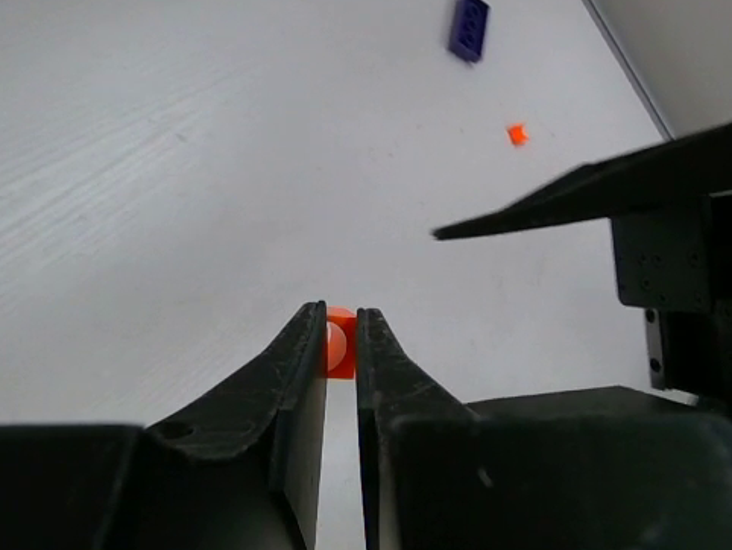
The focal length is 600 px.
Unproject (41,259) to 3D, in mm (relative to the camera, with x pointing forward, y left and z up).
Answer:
(315, 174, 9)

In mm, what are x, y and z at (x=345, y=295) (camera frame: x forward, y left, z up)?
(415, 14, -14)

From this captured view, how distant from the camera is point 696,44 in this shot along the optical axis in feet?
2.261

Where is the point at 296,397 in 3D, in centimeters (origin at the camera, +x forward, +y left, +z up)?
(8.8, 1.0, -1.8)

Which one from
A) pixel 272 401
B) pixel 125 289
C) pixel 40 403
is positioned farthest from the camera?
pixel 125 289

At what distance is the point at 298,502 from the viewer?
0.080 metres

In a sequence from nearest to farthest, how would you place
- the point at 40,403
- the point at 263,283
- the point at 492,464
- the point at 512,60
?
the point at 492,464, the point at 40,403, the point at 263,283, the point at 512,60

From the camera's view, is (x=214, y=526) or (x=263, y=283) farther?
(x=263, y=283)

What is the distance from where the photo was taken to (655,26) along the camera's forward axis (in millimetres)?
702

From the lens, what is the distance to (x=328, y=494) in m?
0.120

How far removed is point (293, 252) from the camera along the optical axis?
39.9 cm

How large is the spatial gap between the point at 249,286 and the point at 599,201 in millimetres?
239

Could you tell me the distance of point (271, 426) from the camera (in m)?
0.077

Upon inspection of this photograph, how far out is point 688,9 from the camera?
0.671 metres

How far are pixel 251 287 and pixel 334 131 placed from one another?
13.7 cm

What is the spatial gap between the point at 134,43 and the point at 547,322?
1.283ft

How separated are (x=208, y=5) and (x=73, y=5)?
87 mm

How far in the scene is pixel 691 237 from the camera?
0.205m

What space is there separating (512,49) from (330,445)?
413mm

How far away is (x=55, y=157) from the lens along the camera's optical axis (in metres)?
0.327

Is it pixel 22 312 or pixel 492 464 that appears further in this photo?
pixel 22 312

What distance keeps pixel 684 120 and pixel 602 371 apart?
392 millimetres

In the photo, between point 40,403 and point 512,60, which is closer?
point 40,403
